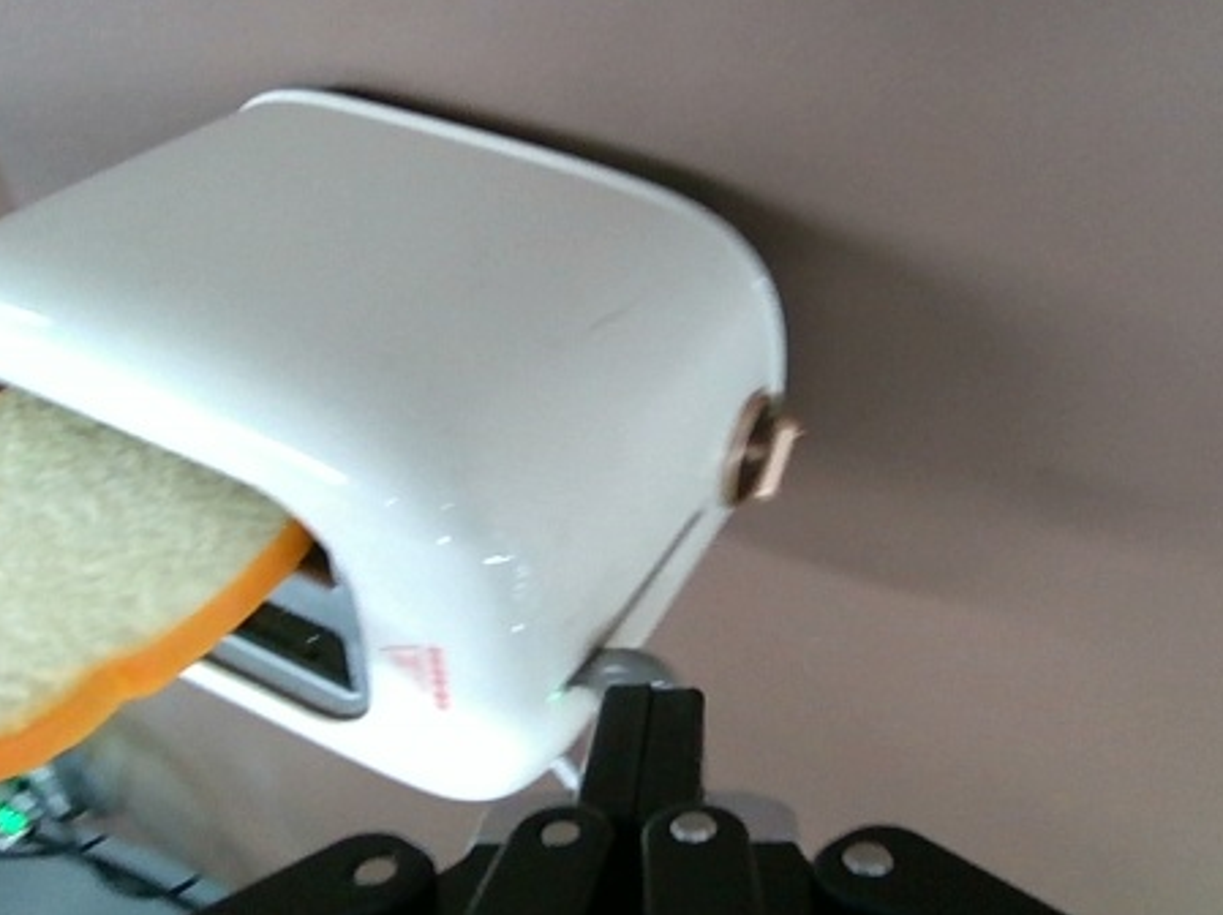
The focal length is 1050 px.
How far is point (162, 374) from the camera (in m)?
0.245
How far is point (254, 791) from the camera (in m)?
0.745
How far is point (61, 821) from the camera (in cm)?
86.9
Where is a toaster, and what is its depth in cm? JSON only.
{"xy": [393, 409], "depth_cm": 23.7}
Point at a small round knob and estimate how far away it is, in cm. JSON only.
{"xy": [766, 447], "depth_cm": 33.1}
